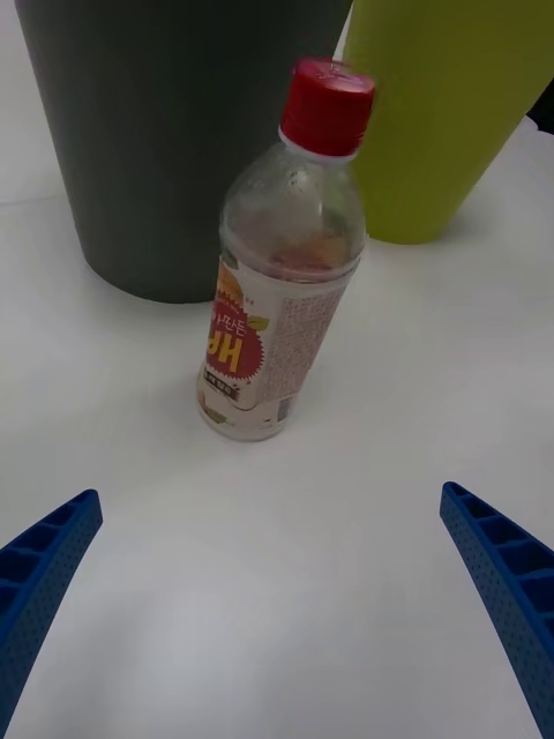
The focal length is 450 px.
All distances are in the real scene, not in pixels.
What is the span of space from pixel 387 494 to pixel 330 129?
0.735ft

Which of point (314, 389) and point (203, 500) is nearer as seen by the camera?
point (203, 500)

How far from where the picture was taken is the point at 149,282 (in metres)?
0.349

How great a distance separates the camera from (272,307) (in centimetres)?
20.6

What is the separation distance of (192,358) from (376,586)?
0.196 metres

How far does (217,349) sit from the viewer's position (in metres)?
0.251

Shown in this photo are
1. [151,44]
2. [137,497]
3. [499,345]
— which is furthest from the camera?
[499,345]

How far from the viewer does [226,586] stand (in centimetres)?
24.7

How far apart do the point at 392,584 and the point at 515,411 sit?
0.611 feet

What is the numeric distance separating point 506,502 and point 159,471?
23.5cm

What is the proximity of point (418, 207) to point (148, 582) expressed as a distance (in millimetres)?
400

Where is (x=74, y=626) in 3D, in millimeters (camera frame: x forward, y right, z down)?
(223, -100, 126)

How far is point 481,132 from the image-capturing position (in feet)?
1.254

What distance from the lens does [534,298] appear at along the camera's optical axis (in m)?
0.469

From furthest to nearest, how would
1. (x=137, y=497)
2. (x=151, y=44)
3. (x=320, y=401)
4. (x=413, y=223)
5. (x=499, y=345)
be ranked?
(x=413, y=223), (x=499, y=345), (x=320, y=401), (x=137, y=497), (x=151, y=44)

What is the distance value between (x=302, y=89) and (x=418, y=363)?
0.865ft

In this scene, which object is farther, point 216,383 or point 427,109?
point 427,109

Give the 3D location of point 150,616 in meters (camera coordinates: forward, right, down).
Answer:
(0.232, -0.064, 0.126)

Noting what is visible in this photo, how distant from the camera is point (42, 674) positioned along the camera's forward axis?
20.9 cm

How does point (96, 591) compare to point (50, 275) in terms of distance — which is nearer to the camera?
point (96, 591)

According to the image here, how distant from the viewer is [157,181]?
0.899 ft

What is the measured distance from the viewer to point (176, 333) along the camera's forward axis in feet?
1.147

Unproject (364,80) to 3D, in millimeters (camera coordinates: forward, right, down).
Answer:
(162, 32, -105)
